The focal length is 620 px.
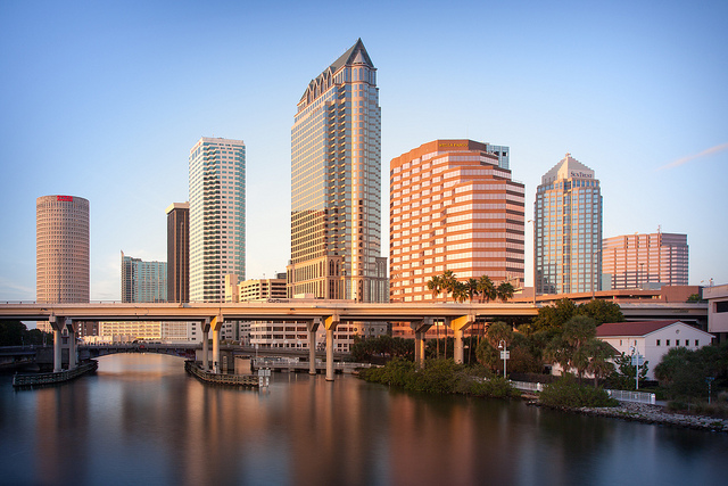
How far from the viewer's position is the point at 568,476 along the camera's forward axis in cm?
4503

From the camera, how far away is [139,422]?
68.3m

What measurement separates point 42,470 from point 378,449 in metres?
26.2

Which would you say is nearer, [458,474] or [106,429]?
[458,474]

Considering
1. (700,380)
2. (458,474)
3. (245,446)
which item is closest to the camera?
(458,474)

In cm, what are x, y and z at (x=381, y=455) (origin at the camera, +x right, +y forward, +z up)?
(145, 5112, -1744)

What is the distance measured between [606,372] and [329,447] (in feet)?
132

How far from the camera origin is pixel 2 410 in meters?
77.6

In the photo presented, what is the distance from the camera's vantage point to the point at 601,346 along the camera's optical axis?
256 feet

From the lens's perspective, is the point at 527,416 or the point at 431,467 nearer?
the point at 431,467

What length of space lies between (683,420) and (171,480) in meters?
48.7

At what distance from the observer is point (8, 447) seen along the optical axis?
5450 cm

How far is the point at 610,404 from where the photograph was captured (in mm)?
72125

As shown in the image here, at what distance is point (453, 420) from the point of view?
69000 mm

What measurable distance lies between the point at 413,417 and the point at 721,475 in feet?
110

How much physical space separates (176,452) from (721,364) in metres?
63.9

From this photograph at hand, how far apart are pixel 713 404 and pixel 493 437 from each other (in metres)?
25.4

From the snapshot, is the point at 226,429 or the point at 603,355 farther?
the point at 603,355

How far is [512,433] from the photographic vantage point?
60.2 metres

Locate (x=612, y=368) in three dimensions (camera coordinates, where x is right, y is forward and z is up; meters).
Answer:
(30.97, 77.69, -15.59)

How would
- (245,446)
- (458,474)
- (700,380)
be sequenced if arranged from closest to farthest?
1. (458,474)
2. (245,446)
3. (700,380)

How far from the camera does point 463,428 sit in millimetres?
63562

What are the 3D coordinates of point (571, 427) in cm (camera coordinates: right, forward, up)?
(2095, 6291, -1859)
